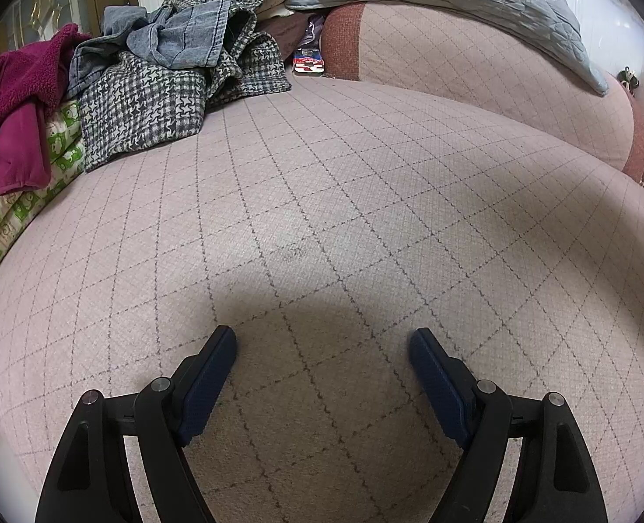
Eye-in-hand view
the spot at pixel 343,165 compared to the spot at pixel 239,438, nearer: the spot at pixel 239,438
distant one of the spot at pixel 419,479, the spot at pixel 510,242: the spot at pixel 510,242
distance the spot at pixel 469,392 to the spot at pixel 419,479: 4.3 cm
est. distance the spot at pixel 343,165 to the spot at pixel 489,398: 18.4 cm
